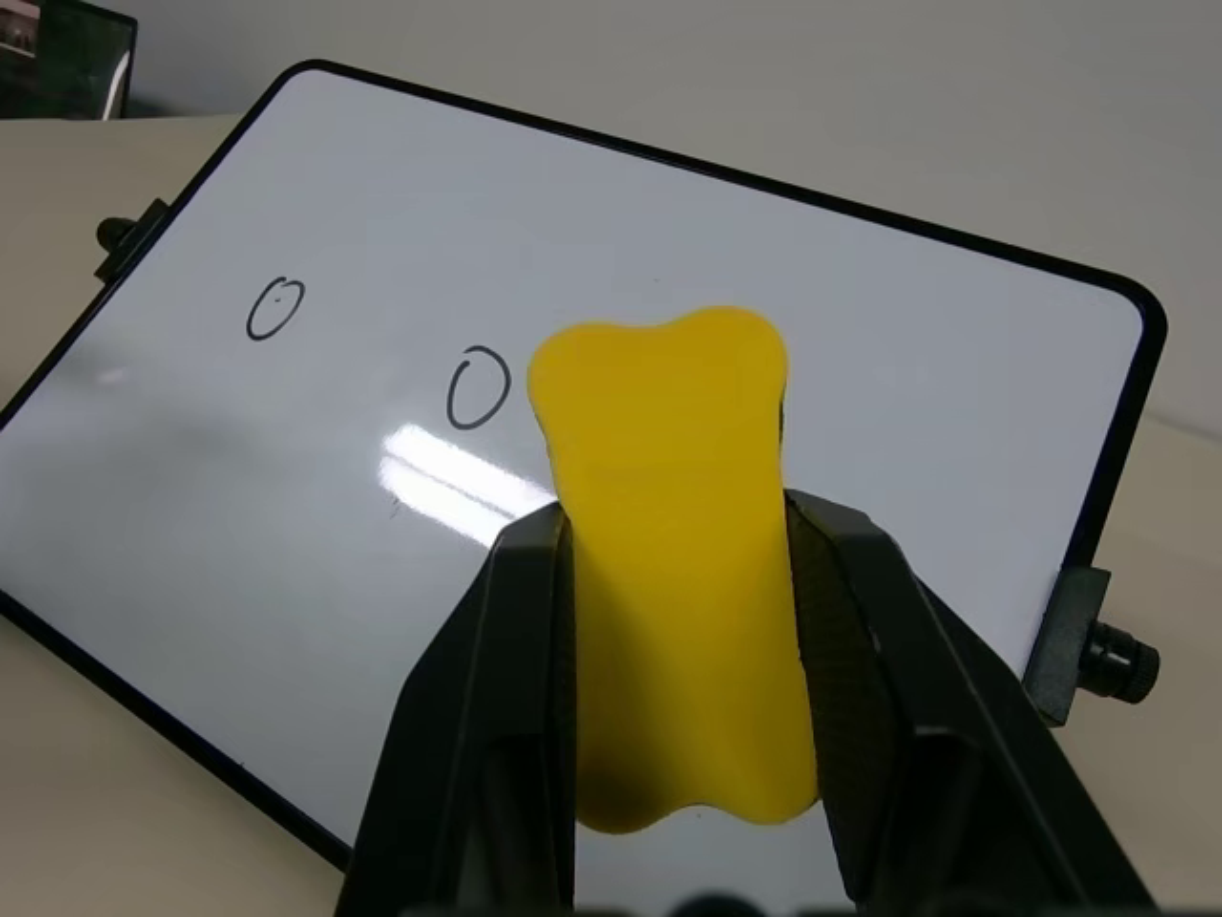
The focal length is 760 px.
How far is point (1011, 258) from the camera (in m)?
0.194
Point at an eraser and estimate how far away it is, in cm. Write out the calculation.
Pixel: (673, 554)
Endpoints: (655, 325), (689, 805)
Size in the image = √((689 − 655)² + (805 − 325)²) = 481 px
Physical size ≈ 6.2 cm
Depth = focal length × physical size / size in the image = 760 × 6.2 / 481 = 9.8 cm
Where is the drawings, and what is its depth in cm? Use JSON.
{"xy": [480, 388], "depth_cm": 20.2}
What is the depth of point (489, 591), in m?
0.076
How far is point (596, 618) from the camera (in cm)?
9.2
